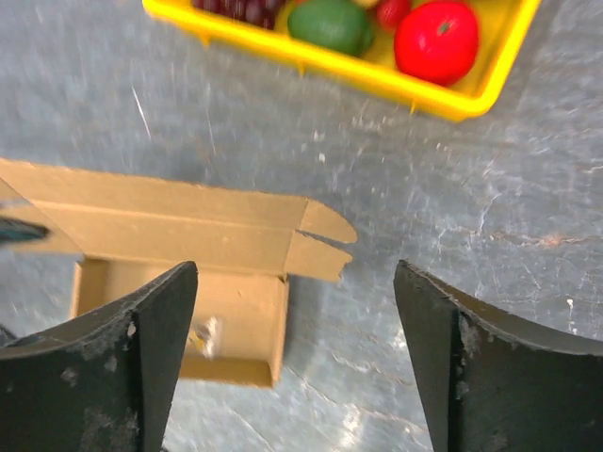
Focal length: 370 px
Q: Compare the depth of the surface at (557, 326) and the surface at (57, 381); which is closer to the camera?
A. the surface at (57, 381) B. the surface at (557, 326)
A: A
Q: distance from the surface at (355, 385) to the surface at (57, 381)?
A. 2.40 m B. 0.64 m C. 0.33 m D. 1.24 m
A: C
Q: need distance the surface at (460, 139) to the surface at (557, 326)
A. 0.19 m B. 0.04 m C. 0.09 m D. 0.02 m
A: A
